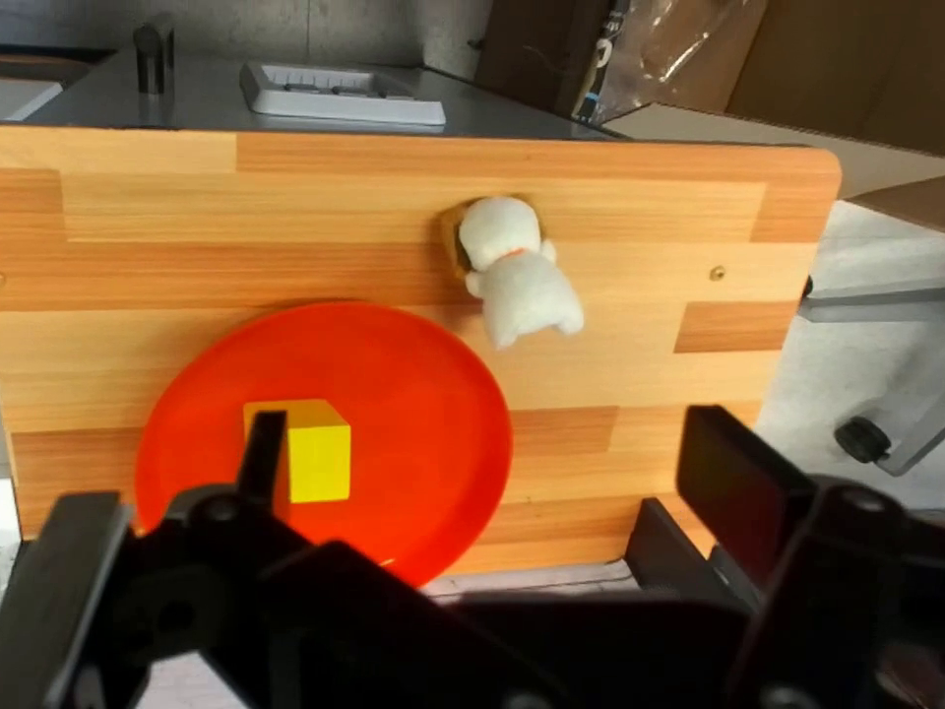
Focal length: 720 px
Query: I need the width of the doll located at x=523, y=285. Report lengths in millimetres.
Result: About 46 mm.
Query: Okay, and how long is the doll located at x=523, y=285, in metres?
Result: About 0.066 m.
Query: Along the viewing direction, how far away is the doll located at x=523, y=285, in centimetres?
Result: About 32.1 cm.
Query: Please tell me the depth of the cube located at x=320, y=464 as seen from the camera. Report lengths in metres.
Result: About 0.339 m.
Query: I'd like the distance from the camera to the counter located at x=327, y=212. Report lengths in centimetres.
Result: About 32.6 cm.
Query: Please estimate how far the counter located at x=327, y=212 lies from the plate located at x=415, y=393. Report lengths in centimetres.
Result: About 10.2 cm.
